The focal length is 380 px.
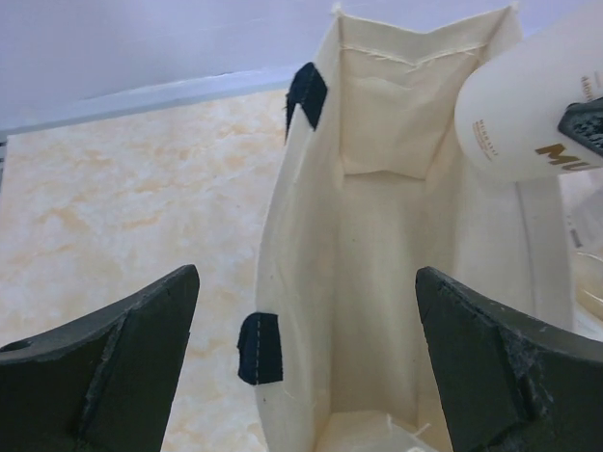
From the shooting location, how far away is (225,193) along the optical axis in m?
0.513

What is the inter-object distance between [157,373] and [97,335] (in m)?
0.036

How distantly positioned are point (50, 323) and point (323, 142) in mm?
396

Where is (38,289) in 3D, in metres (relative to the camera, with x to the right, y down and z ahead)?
(-0.331, 0.080, 0.470)

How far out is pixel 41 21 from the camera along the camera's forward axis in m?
0.466

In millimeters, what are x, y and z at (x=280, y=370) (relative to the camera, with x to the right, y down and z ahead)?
(-12, 84, 218)

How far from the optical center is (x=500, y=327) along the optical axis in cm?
8.7

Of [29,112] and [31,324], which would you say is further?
[29,112]

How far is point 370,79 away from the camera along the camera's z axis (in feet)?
1.092

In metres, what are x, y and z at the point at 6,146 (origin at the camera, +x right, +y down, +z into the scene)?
(-0.454, -0.122, 0.578)

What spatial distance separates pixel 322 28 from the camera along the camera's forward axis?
1.790 ft

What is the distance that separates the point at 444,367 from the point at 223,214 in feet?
1.359

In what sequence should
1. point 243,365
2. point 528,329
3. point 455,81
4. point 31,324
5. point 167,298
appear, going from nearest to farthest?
point 528,329 < point 167,298 < point 243,365 < point 455,81 < point 31,324

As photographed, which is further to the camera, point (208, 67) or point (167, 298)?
point (208, 67)

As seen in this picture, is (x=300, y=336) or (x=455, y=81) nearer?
(x=300, y=336)

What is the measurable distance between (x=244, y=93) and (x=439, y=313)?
53.0cm

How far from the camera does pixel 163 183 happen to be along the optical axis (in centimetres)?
52.3

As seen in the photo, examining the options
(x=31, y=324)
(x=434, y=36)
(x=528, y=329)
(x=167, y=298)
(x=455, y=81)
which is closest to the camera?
(x=528, y=329)

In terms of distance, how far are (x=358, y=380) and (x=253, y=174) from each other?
29.5cm

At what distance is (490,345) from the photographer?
89 millimetres

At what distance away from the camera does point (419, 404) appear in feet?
1.321

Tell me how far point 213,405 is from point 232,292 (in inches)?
4.97

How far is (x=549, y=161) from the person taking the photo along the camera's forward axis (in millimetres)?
167
